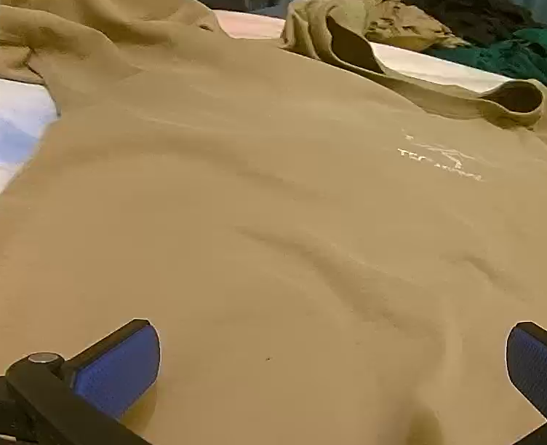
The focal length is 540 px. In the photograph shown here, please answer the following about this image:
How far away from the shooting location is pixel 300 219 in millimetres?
282

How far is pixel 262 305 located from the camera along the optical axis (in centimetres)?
23.4

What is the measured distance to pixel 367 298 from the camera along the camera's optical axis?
25.0 centimetres

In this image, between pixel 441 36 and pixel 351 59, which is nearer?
pixel 351 59

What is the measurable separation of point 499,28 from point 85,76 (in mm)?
1168

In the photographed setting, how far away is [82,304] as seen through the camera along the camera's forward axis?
0.679ft

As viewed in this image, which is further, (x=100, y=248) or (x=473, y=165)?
(x=473, y=165)

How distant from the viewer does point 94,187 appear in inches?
10.14

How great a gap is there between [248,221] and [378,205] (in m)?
0.08

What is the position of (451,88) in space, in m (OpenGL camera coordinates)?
(0.163, 0.123, -0.474)

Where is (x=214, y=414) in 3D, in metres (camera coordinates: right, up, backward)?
(-0.022, -0.069, -0.188)

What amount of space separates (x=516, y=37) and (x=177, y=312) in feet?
4.19

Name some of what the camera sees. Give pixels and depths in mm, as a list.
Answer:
- tan T-shirt [301, 213]: 286 mm

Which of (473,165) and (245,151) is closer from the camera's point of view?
(245,151)

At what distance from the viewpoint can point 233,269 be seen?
0.24 m

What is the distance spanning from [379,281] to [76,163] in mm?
164

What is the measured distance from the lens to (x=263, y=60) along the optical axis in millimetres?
401

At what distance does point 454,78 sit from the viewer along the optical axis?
57.6 centimetres
